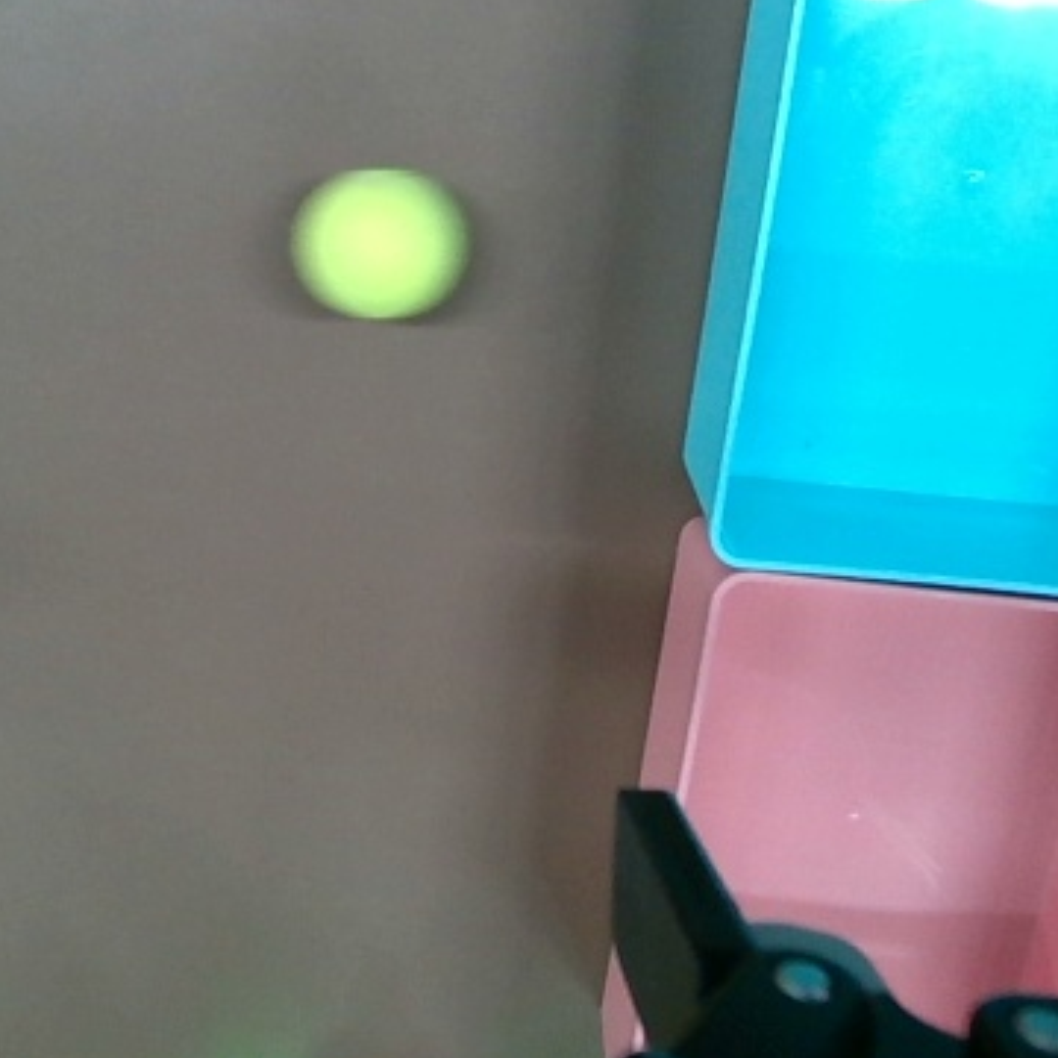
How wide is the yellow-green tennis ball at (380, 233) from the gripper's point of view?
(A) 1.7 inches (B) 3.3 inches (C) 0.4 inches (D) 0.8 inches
B
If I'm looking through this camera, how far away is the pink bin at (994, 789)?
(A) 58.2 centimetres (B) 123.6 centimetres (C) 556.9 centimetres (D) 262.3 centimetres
A
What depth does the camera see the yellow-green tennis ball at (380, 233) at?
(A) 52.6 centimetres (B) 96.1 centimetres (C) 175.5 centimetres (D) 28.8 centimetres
A
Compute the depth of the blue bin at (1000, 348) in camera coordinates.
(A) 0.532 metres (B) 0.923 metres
A
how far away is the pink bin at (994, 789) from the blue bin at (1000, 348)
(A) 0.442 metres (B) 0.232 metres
B
